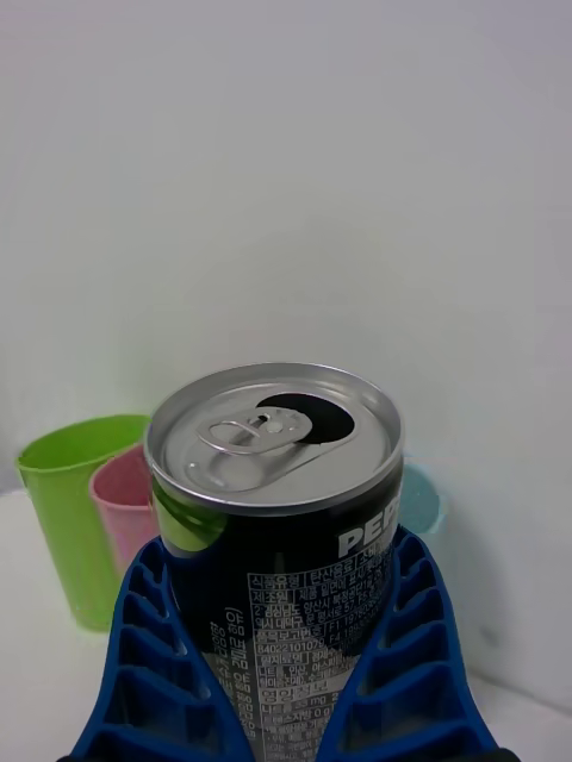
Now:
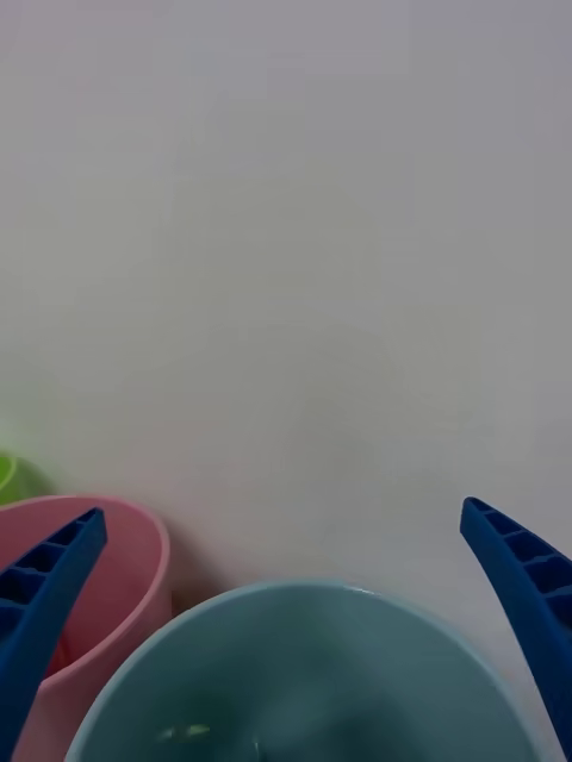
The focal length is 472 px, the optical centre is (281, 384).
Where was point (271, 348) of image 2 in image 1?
[310, 325]
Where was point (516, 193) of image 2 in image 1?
[422, 233]
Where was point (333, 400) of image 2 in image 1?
[346, 351]
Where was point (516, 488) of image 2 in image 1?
[445, 386]
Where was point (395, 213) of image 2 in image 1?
[367, 247]
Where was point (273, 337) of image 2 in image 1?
[311, 319]
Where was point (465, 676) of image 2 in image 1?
[422, 487]
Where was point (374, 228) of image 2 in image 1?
[358, 255]
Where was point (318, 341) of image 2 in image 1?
[335, 318]
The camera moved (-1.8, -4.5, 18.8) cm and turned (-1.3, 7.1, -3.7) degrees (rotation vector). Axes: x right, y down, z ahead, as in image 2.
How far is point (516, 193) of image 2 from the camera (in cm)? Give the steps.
Same point in image 1: (422, 233)
Lens distortion: small
Corrected for the turn = (422, 233) rotated by (1.3, -7.1, 3.7) degrees = (371, 233)
Parallax in x = 371 − 516 = -145 px
Pixels from centre = 371 − 281 = 90 px
Depth = (focal length × move right − pixels from centre × move ahead) / parallax = (472 × (-1.8) − 90 × 18.8) / (-145) = (-849.6 − 1692) / (-145) = -2541.6 / (-145) = 17.5 cm
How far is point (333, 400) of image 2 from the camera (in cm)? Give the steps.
Same point in image 1: (346, 351)
Lens distortion: small
Corrected for the turn = (346, 351) rotated by (1.3, -7.1, 3.7) degrees = (290, 343)
Parallax in y = 343 − 400 = -57 px
Pixels from centre = 343 − 384 = -41 px
Depth = (focal length × move down − pixels from centre × move ahead) / parallax = (472 × (-4.5) − (-41) × 18.8) / (-57) = (-2124 − (-770.8)) / (-57) = -1353.2 / (-57) = 23.7 cm
